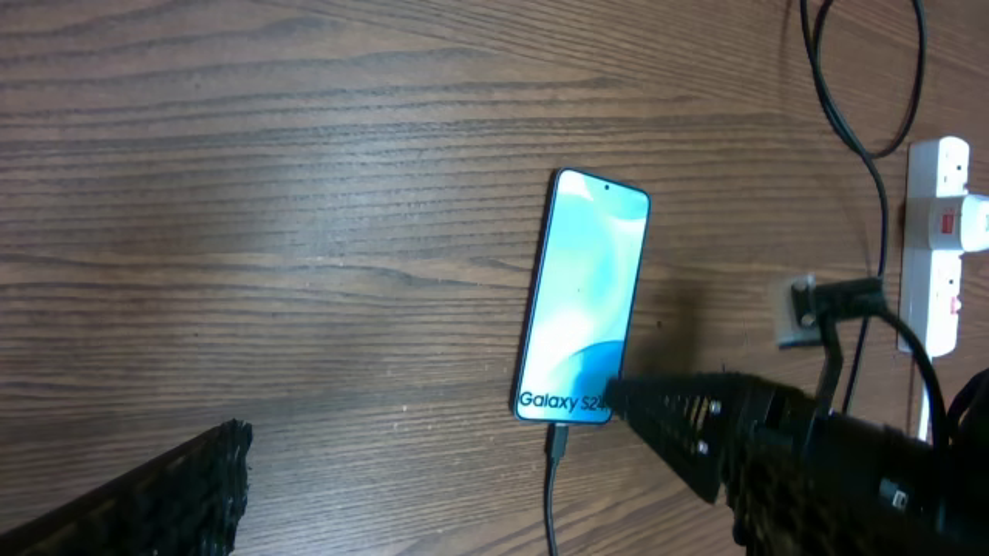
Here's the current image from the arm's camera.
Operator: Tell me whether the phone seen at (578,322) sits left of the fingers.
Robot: nope
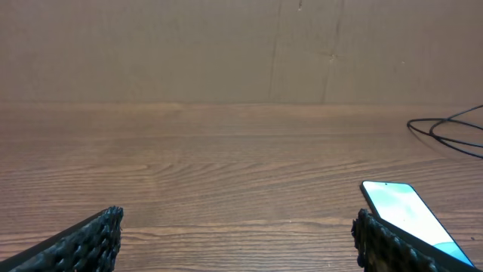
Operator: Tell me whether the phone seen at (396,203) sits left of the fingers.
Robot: nope
